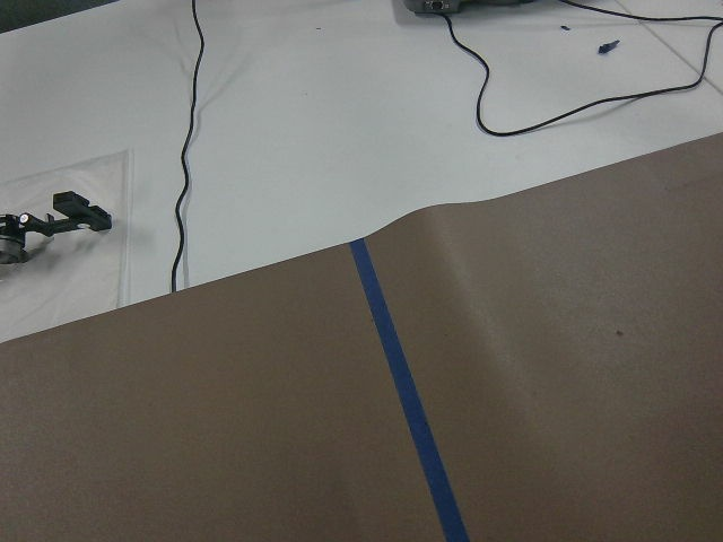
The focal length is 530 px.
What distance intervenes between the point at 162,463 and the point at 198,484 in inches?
1.00

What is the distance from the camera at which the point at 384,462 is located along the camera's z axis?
10.53 inches

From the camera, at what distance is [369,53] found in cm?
65.8

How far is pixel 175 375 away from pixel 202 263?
0.664ft

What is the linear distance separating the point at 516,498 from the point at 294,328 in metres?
0.153

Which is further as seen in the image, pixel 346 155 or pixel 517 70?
pixel 517 70

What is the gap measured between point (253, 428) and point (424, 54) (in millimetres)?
518

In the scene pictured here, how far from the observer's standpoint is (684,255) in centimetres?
31.2

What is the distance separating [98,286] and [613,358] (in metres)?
0.443

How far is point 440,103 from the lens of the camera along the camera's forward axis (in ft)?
1.924

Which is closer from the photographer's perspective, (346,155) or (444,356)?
(444,356)

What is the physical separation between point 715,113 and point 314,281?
1.512ft

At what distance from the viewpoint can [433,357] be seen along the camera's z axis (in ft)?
0.971

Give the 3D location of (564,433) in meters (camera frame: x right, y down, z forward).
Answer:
(0.101, 0.080, 0.264)

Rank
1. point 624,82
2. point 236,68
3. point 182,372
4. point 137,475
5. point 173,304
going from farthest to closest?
1. point 236,68
2. point 624,82
3. point 173,304
4. point 182,372
5. point 137,475

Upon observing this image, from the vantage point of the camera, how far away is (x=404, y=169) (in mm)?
535

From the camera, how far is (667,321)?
11.44 inches

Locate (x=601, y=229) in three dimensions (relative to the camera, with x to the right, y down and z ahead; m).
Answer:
(0.151, -0.028, 0.331)

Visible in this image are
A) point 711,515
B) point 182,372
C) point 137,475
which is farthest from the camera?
point 182,372

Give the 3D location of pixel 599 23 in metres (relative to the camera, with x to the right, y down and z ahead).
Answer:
(0.287, -0.304, 0.635)

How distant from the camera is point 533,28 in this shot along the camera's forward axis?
0.644 m

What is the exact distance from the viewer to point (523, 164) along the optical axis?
51.8 cm

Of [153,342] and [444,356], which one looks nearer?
[444,356]
